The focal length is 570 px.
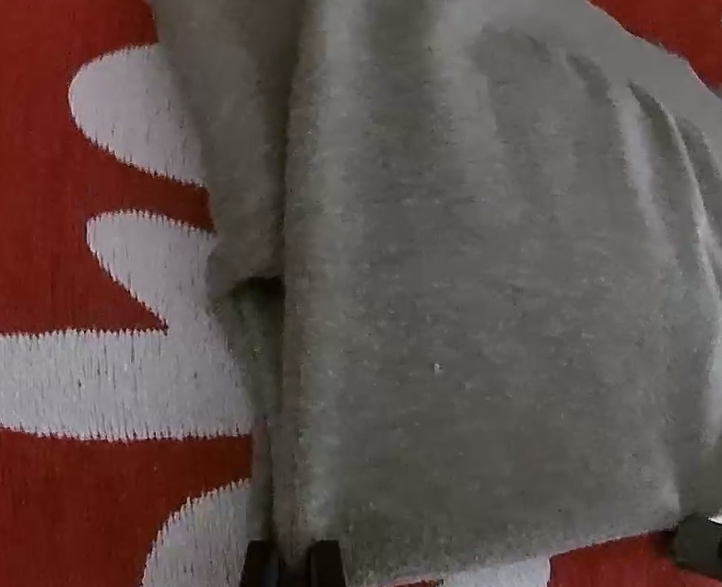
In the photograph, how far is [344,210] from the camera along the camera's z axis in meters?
0.157

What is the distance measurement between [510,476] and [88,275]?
13.3cm

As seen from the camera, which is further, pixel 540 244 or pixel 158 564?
pixel 540 244

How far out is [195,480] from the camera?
0.131m

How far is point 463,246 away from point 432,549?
0.090m

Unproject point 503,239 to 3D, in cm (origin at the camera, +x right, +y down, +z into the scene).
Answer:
(4.7, -1.9, 18.3)

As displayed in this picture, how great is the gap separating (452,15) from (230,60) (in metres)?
0.102

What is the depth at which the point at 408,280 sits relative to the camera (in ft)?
0.524

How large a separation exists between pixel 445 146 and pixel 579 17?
0.184 m

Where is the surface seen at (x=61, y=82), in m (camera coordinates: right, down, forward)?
(-0.091, -0.072, 0.154)

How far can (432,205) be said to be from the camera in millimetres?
174

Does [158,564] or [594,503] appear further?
[594,503]

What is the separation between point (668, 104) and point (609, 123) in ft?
0.295

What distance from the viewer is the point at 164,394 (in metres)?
0.135

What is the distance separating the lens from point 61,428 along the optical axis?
12.1cm

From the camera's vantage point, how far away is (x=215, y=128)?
164 mm

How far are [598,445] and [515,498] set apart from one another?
0.140 ft

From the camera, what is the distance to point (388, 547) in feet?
0.438

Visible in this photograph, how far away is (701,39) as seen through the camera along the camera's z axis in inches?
12.32

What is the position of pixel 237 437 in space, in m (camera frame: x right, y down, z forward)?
(-0.031, 0.036, 0.139)

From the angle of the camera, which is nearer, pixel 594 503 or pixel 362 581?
pixel 362 581
